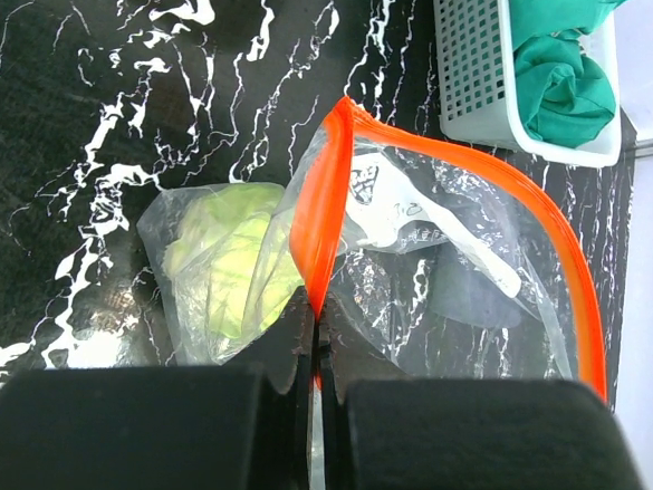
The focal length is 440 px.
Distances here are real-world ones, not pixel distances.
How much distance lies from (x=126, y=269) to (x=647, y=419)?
886 mm

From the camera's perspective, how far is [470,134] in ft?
1.485

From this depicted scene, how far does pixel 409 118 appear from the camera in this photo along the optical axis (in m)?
0.451

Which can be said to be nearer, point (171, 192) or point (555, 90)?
point (171, 192)

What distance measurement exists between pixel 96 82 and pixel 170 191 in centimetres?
8.0

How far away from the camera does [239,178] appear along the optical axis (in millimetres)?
327

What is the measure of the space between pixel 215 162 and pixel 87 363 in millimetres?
156

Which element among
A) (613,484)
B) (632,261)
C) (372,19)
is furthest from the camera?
(632,261)

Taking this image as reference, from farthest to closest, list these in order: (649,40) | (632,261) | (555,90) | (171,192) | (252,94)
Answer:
(632,261), (649,40), (555,90), (252,94), (171,192)

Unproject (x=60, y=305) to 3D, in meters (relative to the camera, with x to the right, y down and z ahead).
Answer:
(-0.155, 0.035, 0.252)

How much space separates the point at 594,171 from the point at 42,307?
0.829 meters

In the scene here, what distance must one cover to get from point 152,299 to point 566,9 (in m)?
0.420

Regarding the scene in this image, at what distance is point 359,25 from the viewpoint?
0.413 m

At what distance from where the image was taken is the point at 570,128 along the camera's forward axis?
427mm

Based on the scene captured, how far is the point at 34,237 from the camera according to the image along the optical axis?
0.245 meters

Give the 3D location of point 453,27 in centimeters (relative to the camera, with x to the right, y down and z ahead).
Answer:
(13.2, -22.5, 44.5)

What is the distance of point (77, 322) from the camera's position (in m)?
0.257

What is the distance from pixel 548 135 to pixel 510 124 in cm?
8.7

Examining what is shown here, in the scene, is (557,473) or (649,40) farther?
(649,40)

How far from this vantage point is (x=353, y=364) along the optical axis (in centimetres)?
8.8

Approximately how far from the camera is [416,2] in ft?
1.538

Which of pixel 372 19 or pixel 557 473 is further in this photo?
pixel 372 19

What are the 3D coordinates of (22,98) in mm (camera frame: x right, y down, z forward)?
(-173, -83, 244)
